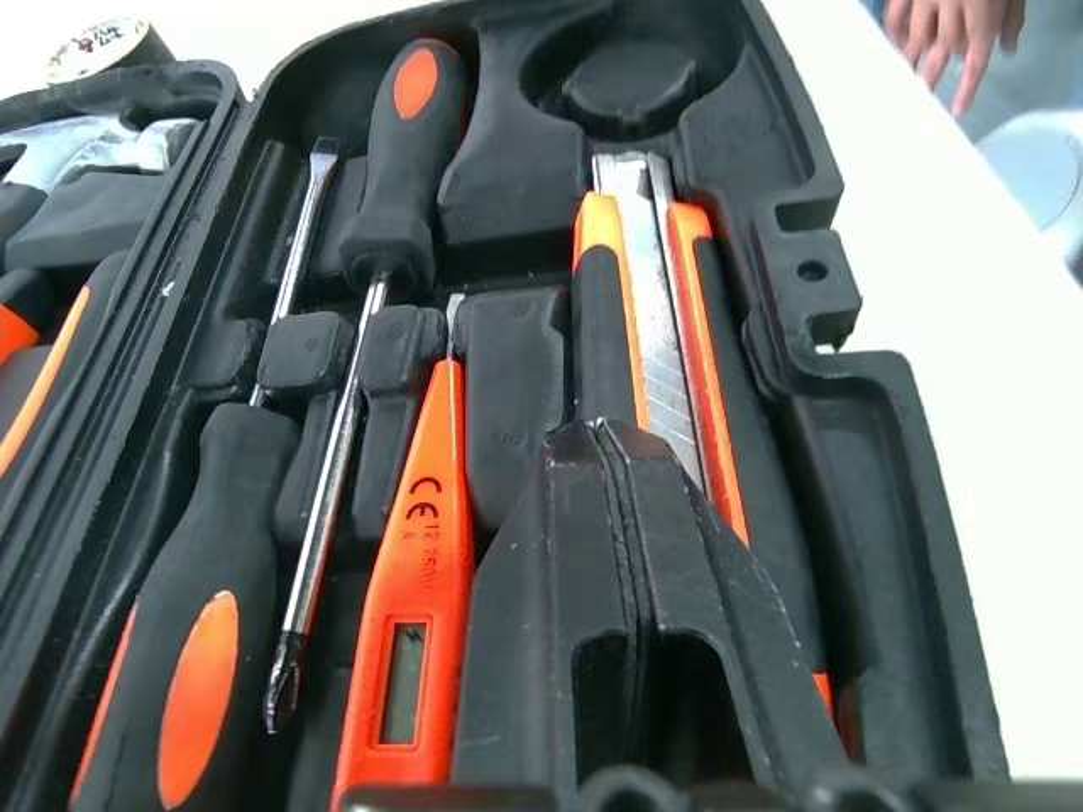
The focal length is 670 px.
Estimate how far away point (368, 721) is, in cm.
9.5
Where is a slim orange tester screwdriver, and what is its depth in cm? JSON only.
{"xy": [412, 638], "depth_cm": 10.2}
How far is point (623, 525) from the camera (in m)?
0.067
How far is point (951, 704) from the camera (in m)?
0.076
